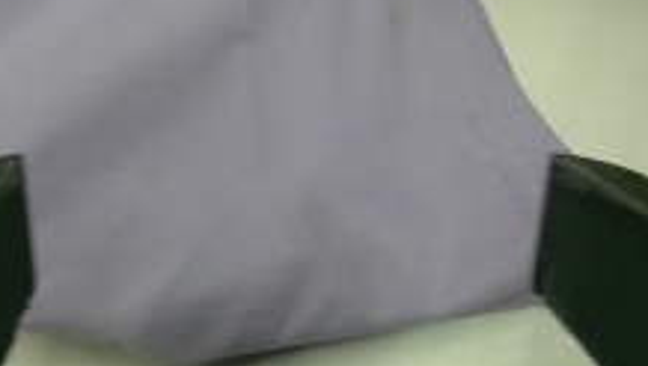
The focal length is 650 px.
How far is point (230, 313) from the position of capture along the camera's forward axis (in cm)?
14.9

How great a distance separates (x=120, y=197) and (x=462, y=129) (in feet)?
0.336

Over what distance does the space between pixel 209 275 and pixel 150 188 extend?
28mm

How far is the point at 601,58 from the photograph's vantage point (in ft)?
0.731

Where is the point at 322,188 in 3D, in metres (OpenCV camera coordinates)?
(-0.001, 0.001, 0.182)

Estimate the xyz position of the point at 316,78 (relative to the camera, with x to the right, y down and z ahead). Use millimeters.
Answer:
(-3, -33, 202)

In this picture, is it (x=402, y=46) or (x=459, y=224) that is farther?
(x=402, y=46)

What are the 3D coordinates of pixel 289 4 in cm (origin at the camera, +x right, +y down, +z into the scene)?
(-1.2, -6.0, 21.5)

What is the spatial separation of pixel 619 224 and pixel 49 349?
12.5cm

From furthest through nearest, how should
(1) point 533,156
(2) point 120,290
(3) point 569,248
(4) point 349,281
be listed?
(1) point 533,156, (4) point 349,281, (2) point 120,290, (3) point 569,248

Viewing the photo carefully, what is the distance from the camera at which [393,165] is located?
0.190 meters

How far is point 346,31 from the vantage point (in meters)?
0.214

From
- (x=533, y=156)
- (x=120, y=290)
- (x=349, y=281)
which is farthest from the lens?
(x=533, y=156)

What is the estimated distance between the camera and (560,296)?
0.101 meters

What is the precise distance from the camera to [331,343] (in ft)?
0.535

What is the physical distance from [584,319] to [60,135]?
126mm

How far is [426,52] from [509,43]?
0.099ft

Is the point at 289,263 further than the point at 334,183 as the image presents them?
No

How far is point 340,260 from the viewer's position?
169 millimetres

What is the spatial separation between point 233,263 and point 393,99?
78 mm

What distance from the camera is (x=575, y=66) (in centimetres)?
21.9

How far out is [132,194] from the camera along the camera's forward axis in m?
0.159
